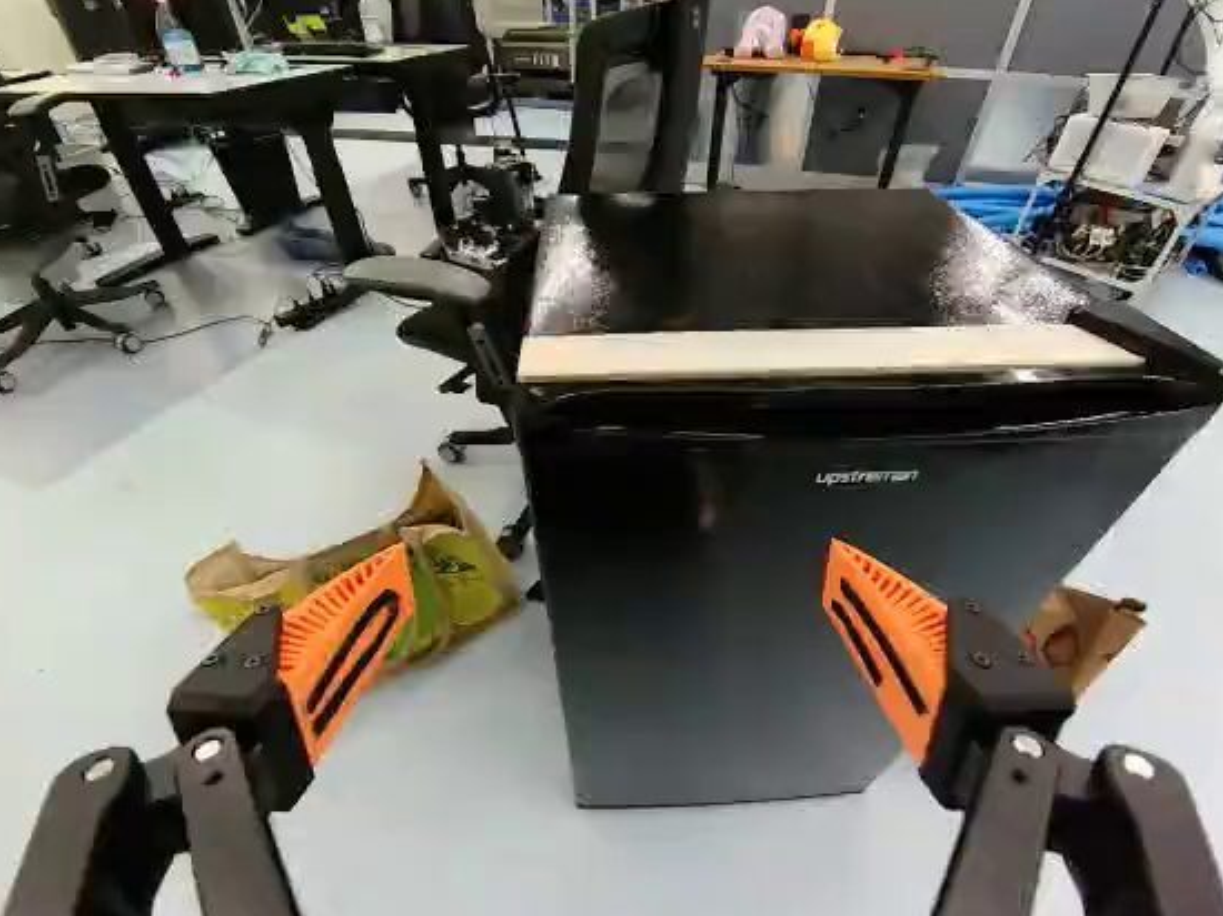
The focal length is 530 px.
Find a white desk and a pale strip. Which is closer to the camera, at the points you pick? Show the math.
White desk: at (214, 85), depth ≈ 133.3 cm
Pale strip: at (814, 350), depth ≈ 35.4 cm
Depths: 35.4 < 133.3
Closer: pale strip
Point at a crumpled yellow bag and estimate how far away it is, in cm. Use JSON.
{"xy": [465, 583], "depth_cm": 98.9}
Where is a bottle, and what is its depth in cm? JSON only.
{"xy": [176, 34], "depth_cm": 152.7}
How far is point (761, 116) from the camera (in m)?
2.849
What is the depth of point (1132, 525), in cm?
124.3
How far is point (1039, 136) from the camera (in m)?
2.525
